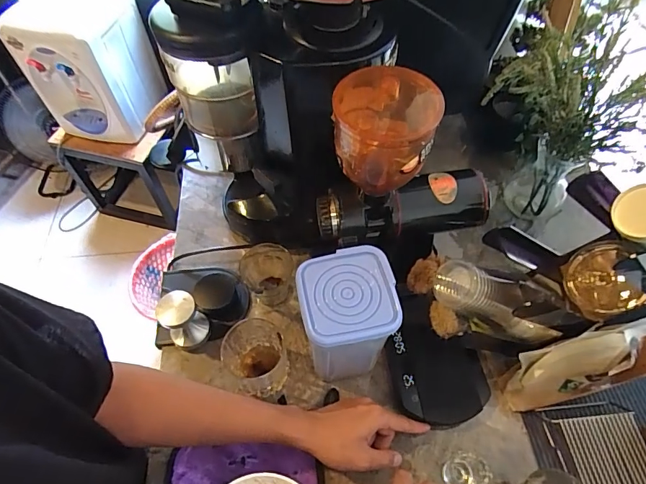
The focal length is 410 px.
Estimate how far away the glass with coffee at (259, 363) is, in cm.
55.9
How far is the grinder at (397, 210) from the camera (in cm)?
52.1
